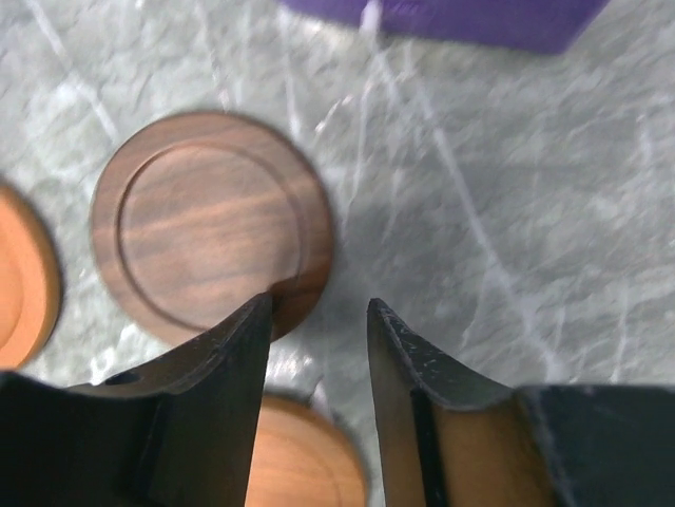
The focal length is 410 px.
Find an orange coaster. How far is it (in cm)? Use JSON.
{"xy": [301, 455], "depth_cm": 16.6}
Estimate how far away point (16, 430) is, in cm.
3.6
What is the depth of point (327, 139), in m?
0.148
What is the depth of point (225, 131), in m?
0.148
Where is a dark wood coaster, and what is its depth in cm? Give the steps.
Position in the image: (212, 226)
Opposite edges: (90, 234), (333, 218)
Apparent size = √((333 - 90)² + (234 - 218)²) = 244 px
True size ≈ 9.1 cm
Depth = focal length × true size / apparent size = 410 × 9.1 / 244 = 15.3 cm
